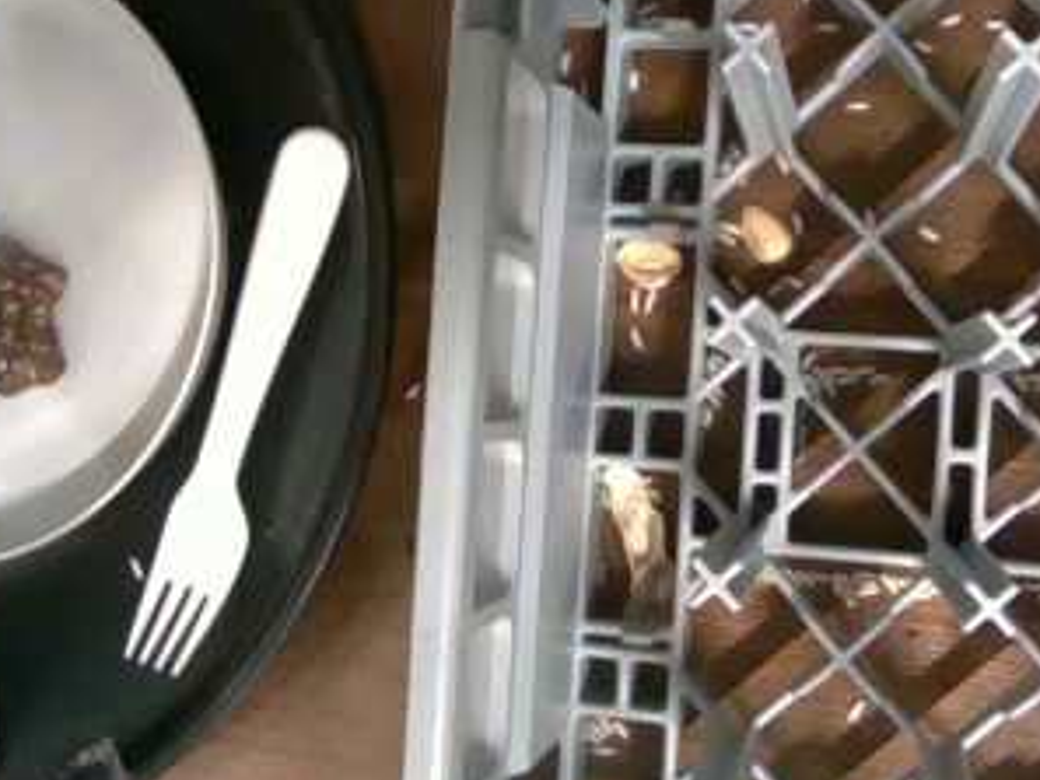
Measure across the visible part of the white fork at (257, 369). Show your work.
True span ≈ 16.3 cm
Endpoints: (164, 668), (330, 137)
Apparent span = √((330 − 164)² + (668 − 137)²) = 556 px
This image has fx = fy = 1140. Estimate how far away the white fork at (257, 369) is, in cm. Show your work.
Distance = focal length × true span / apparent span = 1140 × 16.3 / 556 = 33.4 cm
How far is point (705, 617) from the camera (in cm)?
31.0
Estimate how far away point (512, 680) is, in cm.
26.4
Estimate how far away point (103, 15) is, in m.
0.329
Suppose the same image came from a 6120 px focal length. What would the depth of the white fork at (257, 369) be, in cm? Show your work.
Distance = focal length × true span / apparent span = 6120 × 16.3 / 556 = 179.4 cm
